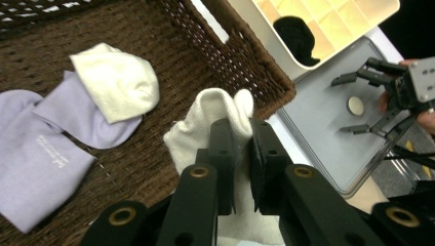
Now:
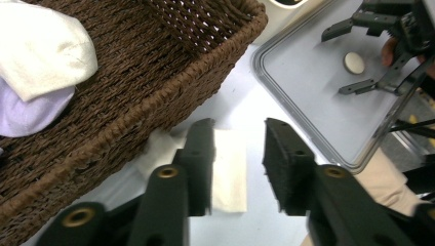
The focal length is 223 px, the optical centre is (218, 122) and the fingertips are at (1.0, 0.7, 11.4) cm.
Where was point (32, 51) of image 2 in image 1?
[120, 88]
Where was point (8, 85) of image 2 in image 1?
[100, 110]
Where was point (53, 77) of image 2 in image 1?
[132, 108]
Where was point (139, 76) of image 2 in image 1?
[187, 107]
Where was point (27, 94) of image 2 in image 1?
[113, 119]
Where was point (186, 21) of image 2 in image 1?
[230, 72]
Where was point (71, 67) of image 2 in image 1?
[143, 100]
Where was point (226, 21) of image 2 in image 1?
[264, 84]
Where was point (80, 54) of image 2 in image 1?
[150, 91]
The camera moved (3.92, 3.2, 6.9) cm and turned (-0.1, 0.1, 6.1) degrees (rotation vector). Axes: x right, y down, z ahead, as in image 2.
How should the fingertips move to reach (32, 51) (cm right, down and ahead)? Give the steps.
Match in image 1: (120, 88)
Lens distortion: small
With the camera's turn undone = (120, 88) rotated by (0.1, -0.1, -6.1) degrees = (116, 98)
Disparity in x = 116 - 32 = 84 px
Pixels from centre = 116 - 218 = -102 px
Depth = (focal length * move right - pixels from centre * move ahead) / disparity = (223 * 3.92 - (-102) * 6.9) / 84 = (874.16 - (-703.8)) / 84 = 1577.96 / 84 = 18.8 cm
Right of the camera ~ -15.8 cm
Down from the camera ~ -6.1 cm
Offset = (right, down, depth) - fingertips = (-15.8, -6.1, 18.8) - (1.0, 0.7, 11.4) = (-16.8, -6.8, 7.4) cm
Between the fingers? no
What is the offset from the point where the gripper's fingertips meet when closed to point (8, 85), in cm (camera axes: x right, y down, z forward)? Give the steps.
Match in image 1: (100, 110)
Lens distortion: small
With the camera's turn undone = (100, 110) rotated by (0.1, -0.1, -6.1) degrees = (99, 122)
Disparity in x = 99 - 8 = 91 px
Pixels from centre = 99 - 218 = -119 px
Depth = (focal length * move right - pixels from centre * move ahead) / disparity = (223 * 3.92 - (-119) * 6.9) / 91 = (874.16 - (-821.1)) / 91 = 1695.26 / 91 = 18.6 cm
Right of the camera = (x - centre x) * depth / focal length = (8 - 218) * 18.6 / 223 = -17.5 cm
Down from the camera = (y - centre y) * depth / focal length = (85 - 122) * 18.6 / 223 = -3.1 cm
Offset = (right, down, depth) - fingertips = (-17.5, -3.1, 18.6) - (1.0, 0.7, 11.4) = (-18.5, -3.8, 7.2) cm
Between the fingers? no
